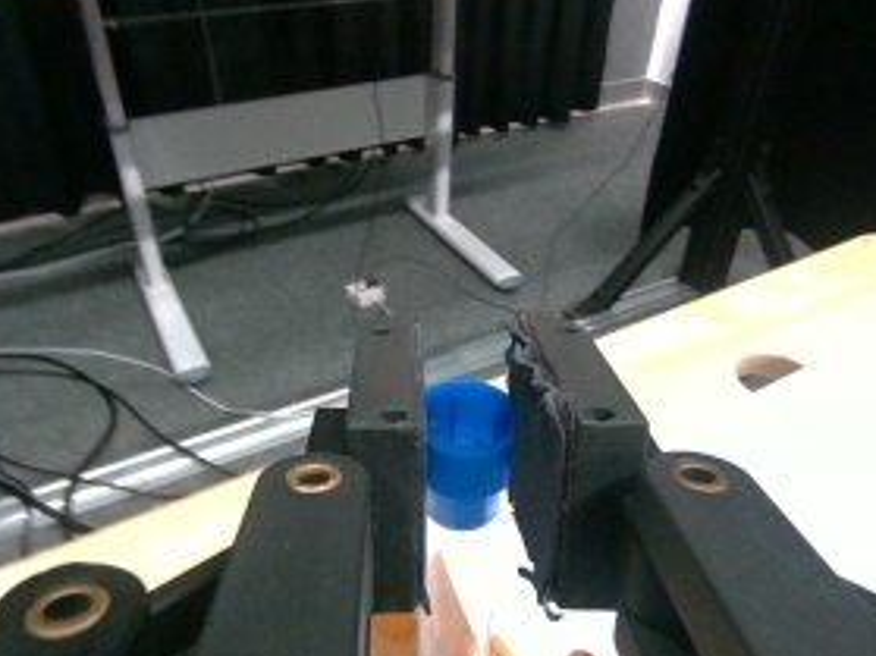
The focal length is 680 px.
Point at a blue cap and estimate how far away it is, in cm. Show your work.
Location: (466, 450)
Endpoints: (469, 378), (469, 528)
Size in the image = 528 − 378 = 150 px
Actual size ≈ 2.1 cm
Distance from the camera = focal length × actual size ÷ size in the image = 680 × 2.1 ÷ 150 = 9.5 cm
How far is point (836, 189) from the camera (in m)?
1.22
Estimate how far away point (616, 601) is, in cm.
8.0
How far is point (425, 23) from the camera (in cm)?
199.6
